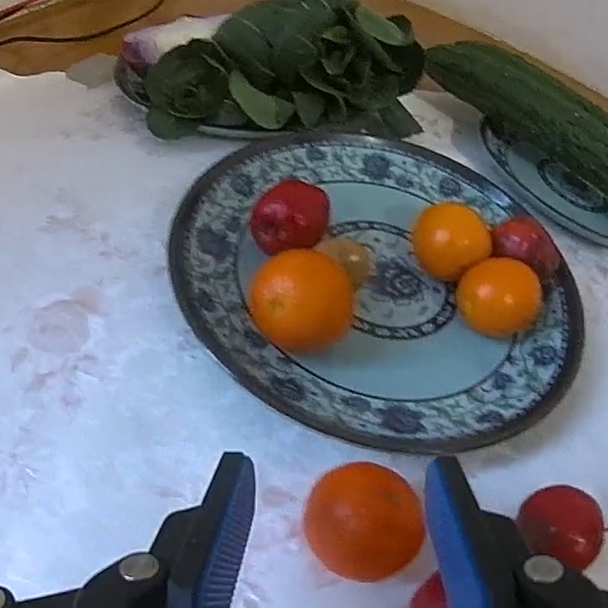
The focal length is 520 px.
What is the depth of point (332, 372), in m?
0.18
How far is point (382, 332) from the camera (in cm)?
20.0
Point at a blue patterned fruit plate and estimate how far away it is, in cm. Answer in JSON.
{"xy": [411, 382], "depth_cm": 18.9}
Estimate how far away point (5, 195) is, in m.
0.21
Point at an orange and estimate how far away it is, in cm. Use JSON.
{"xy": [364, 516], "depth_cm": 12.9}
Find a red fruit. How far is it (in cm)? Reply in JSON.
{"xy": [288, 216], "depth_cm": 19.2}
